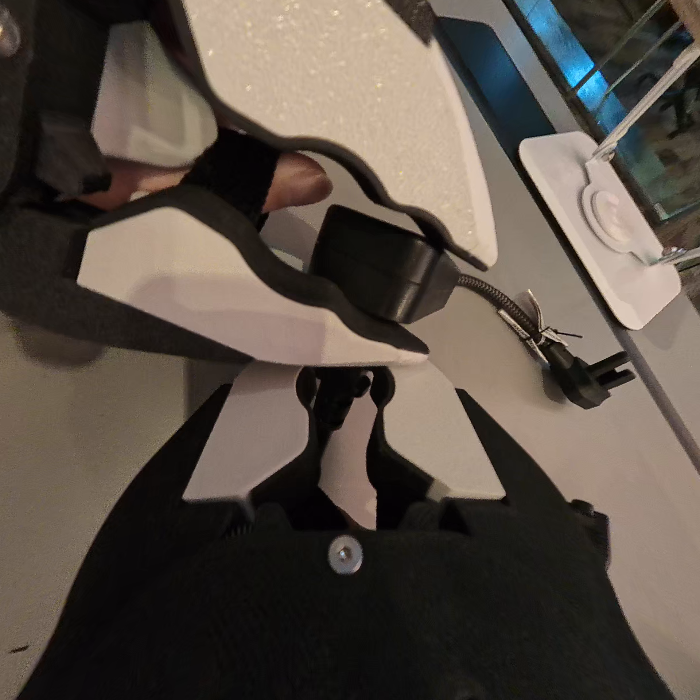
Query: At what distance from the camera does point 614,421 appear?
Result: Somewhere near 24.7cm.
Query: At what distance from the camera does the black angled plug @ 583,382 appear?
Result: Somewhere near 20.3cm.
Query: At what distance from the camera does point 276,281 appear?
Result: Somewhere near 7.2cm.
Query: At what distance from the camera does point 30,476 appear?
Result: Somewhere near 11.5cm.
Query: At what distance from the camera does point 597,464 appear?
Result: Somewhere near 22.6cm.
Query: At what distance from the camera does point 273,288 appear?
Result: Somewhere near 7.0cm.
